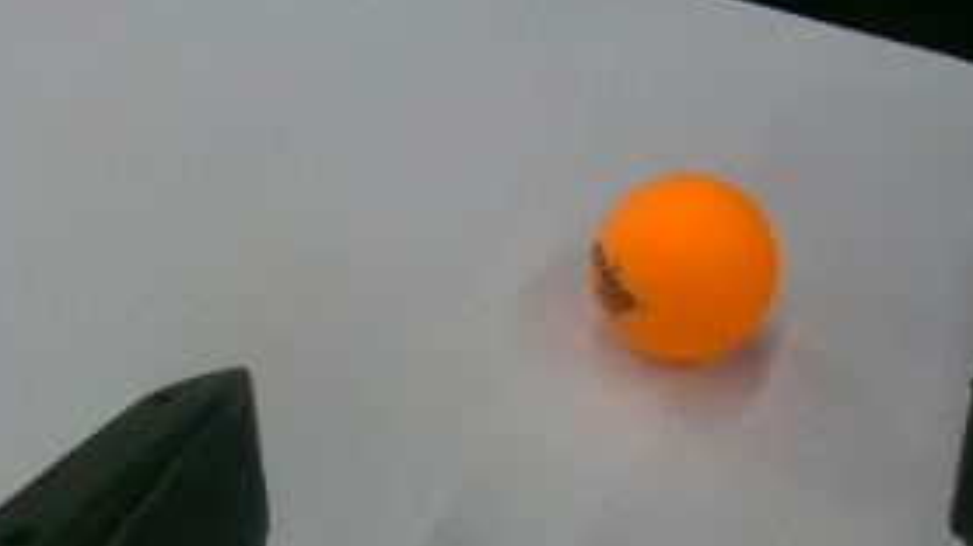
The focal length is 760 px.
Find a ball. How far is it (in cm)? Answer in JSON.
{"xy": [687, 264], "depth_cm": 14.9}
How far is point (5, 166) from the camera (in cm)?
20.8
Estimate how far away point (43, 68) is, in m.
0.245
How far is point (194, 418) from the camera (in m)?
0.074
